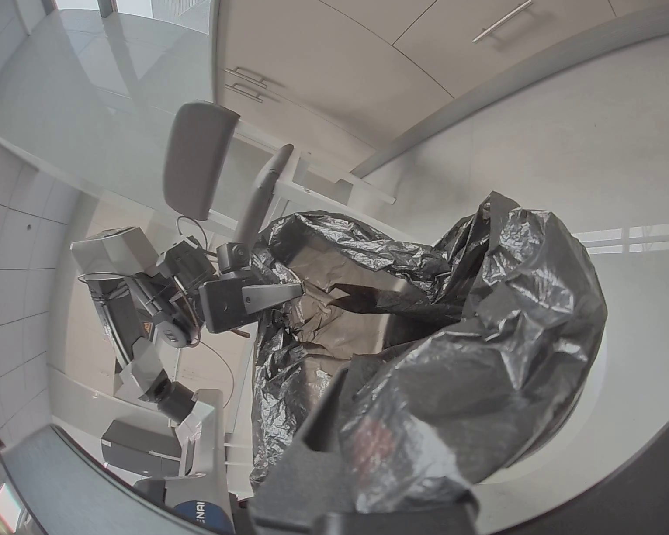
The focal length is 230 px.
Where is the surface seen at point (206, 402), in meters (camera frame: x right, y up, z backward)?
(-0.279, -0.291, -0.418)

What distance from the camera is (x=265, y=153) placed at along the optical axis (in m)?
1.024

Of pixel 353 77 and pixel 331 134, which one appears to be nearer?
pixel 353 77

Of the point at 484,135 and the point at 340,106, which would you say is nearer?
the point at 484,135

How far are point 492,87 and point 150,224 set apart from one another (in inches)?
123.84

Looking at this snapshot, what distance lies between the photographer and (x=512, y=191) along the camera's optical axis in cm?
38.1

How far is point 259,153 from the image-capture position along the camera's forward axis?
1.009 m

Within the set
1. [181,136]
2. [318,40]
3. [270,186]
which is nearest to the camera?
[270,186]

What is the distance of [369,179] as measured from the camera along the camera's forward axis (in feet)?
3.502

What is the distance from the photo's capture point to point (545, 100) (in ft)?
0.999

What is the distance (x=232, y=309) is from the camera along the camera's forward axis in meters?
0.223

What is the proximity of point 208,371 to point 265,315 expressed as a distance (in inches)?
104.07

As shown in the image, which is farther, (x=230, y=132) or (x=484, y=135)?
(x=230, y=132)

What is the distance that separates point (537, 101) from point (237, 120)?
2.684 feet

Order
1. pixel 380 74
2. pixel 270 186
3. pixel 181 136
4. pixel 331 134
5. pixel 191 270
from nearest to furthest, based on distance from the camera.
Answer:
pixel 191 270 < pixel 270 186 < pixel 380 74 < pixel 181 136 < pixel 331 134

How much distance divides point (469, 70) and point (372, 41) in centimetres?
24.3

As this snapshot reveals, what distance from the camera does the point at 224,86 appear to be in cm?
62.8

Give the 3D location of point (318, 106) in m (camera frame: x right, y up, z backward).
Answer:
(-0.063, 0.538, -0.653)

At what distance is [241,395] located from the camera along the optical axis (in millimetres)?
2364

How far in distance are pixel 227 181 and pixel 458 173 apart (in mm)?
985

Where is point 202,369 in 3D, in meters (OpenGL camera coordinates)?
(-1.454, -1.128, -2.213)

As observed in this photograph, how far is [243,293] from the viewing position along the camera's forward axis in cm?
22.8

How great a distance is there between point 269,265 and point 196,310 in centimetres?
15.6
